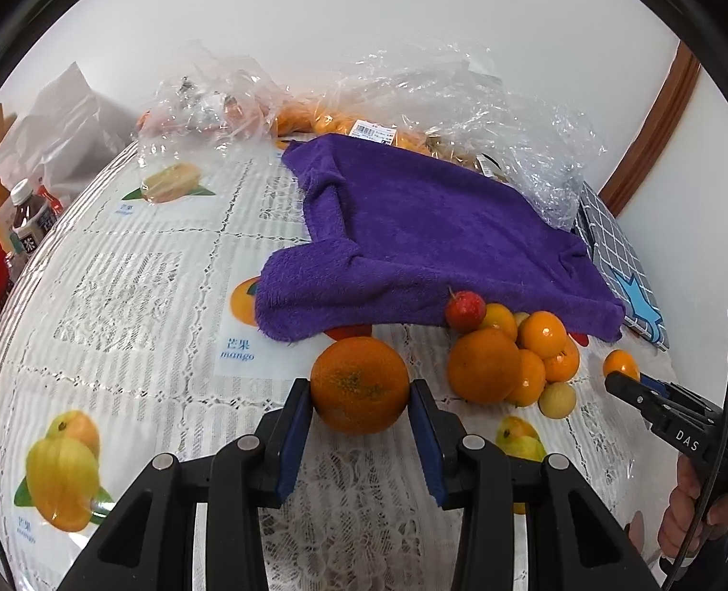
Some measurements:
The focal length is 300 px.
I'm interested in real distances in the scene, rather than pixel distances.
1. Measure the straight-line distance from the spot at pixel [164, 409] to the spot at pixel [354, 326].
0.111 metres
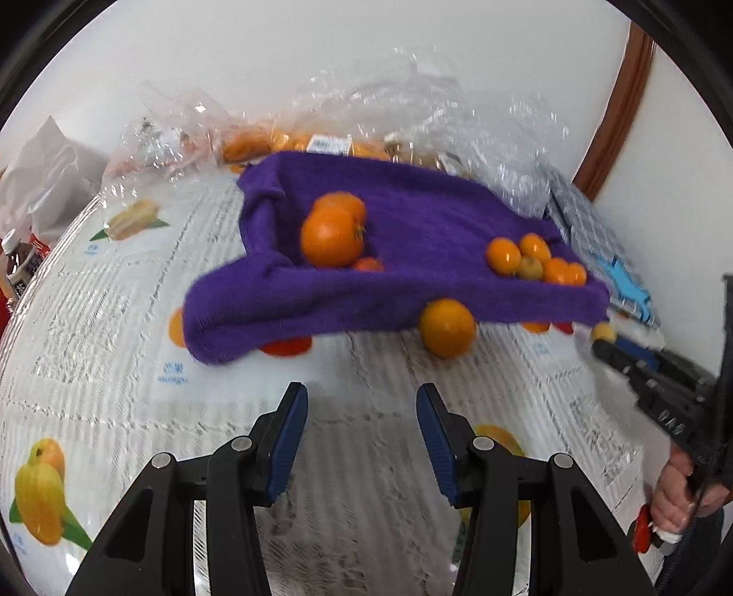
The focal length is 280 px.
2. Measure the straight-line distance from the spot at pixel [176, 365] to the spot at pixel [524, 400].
0.205 metres
